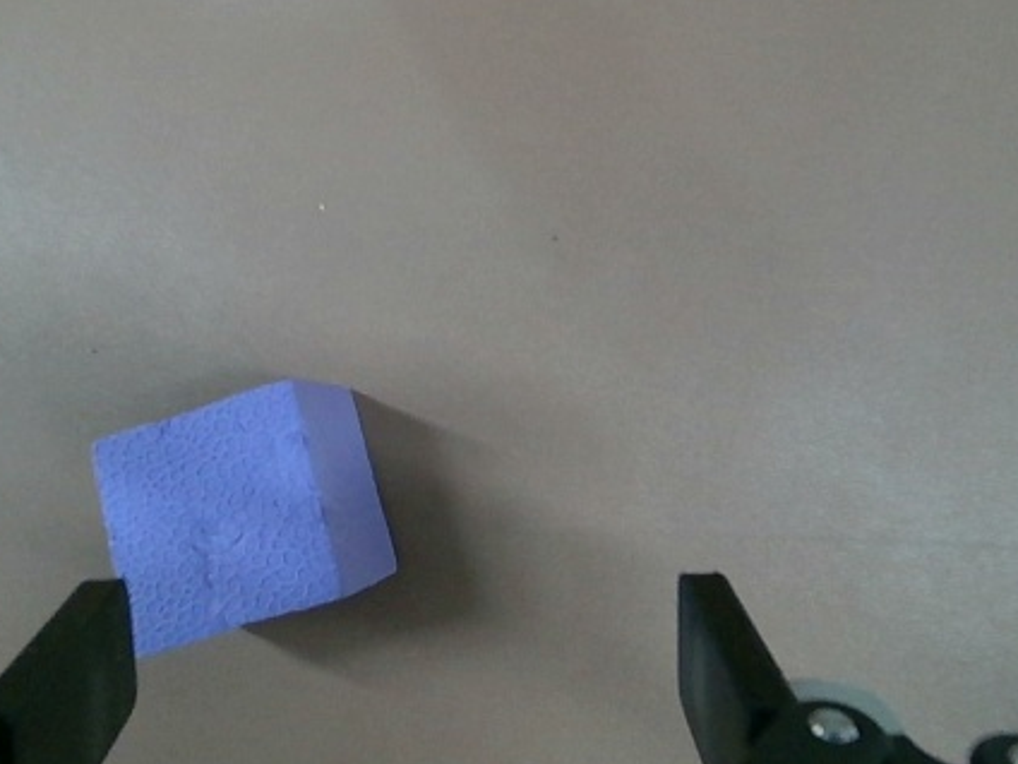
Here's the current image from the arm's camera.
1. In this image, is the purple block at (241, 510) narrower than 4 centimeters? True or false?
False
